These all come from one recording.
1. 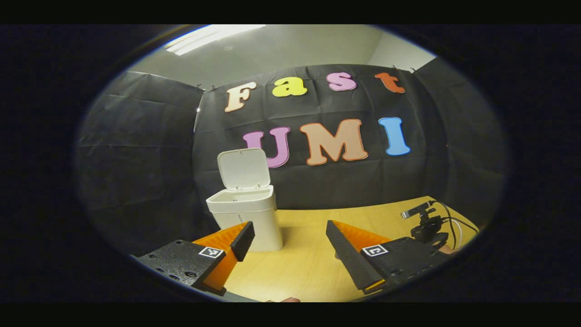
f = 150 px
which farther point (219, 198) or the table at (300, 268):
point (219, 198)
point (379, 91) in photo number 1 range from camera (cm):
66.1
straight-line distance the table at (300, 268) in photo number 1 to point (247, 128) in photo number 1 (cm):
88.8
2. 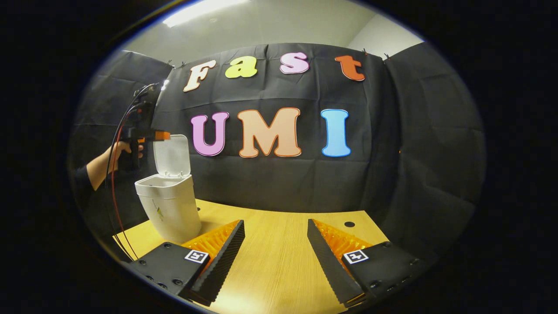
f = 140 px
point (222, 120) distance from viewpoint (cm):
79.1
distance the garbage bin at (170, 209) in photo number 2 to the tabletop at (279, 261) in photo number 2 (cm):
39.5
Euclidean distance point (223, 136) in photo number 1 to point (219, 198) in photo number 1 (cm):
62.0
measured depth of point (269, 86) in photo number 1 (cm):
85.4
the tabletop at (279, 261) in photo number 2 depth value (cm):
37.0
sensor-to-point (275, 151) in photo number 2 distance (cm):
78.0
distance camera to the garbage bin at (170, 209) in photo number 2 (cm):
34.8
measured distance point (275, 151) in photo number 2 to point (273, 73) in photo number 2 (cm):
58.0
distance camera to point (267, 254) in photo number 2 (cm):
40.8
